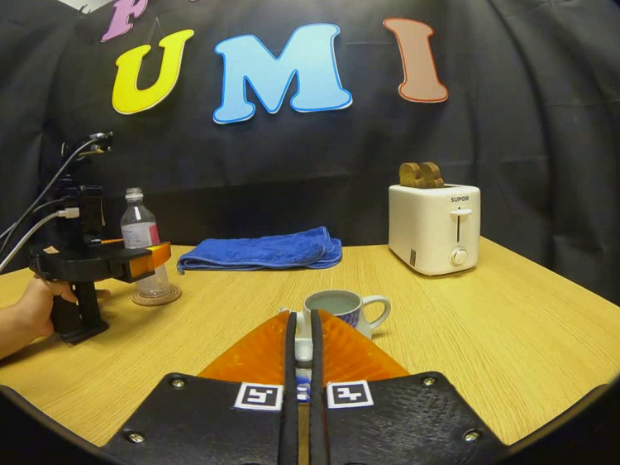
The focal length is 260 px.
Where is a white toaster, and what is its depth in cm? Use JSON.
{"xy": [434, 227], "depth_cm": 38.0}
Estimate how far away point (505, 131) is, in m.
0.52
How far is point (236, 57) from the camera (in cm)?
60.2
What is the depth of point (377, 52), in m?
0.57
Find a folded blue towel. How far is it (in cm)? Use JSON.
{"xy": [262, 252], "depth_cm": 53.5}
